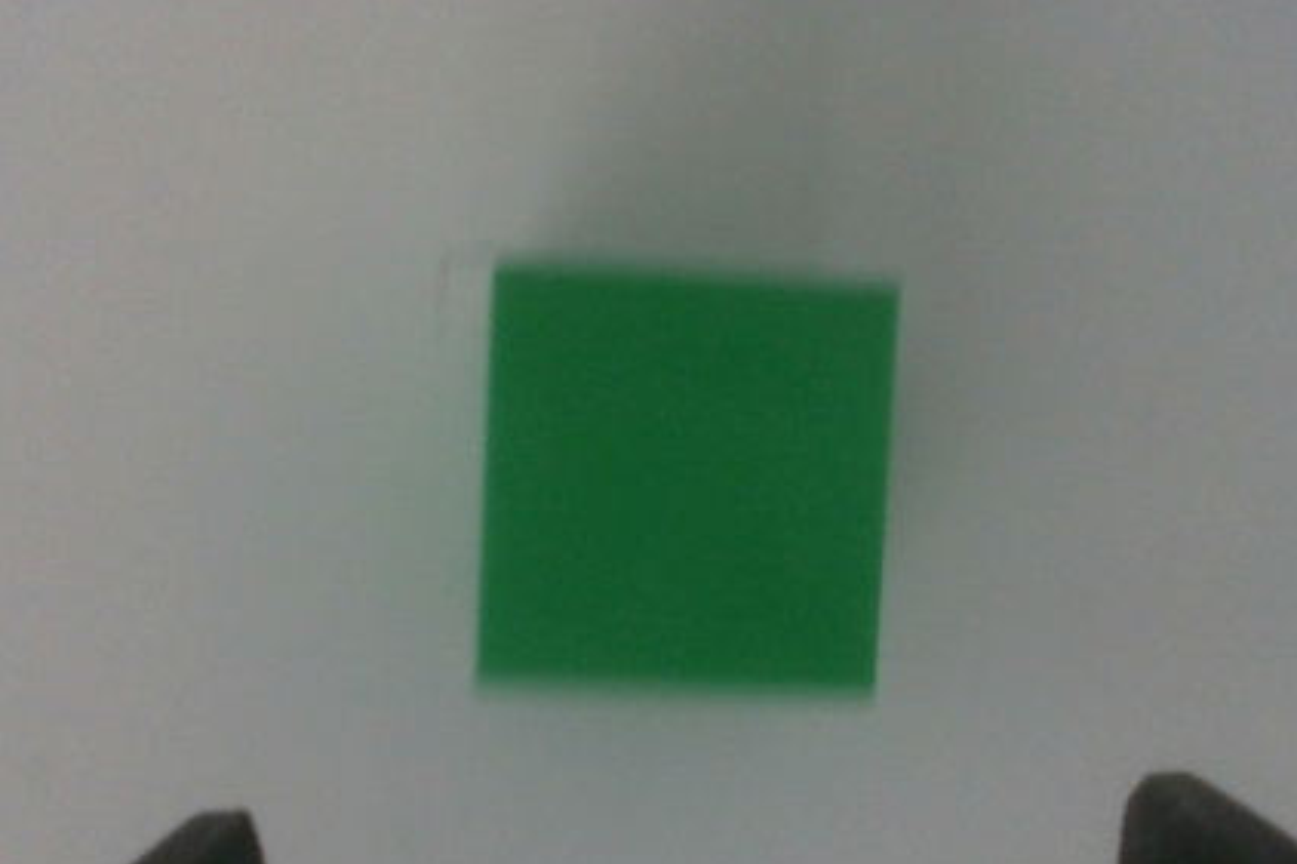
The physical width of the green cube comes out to 4.7 centimetres.
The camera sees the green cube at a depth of 16.0 centimetres.
